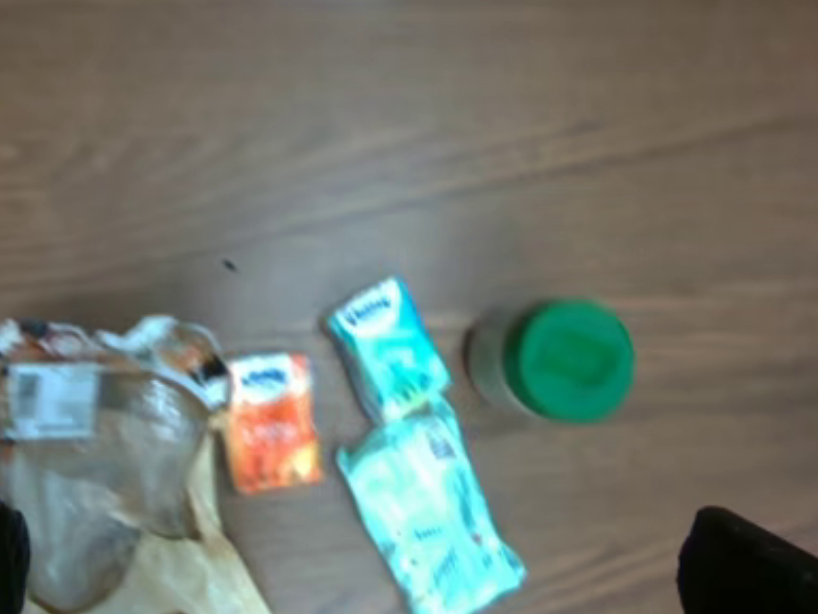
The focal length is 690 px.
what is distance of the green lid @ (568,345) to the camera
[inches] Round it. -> 14 in
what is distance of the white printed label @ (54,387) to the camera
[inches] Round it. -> 14 in
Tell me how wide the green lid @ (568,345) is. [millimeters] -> 70 mm
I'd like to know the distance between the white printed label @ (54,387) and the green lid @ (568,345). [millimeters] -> 273 mm
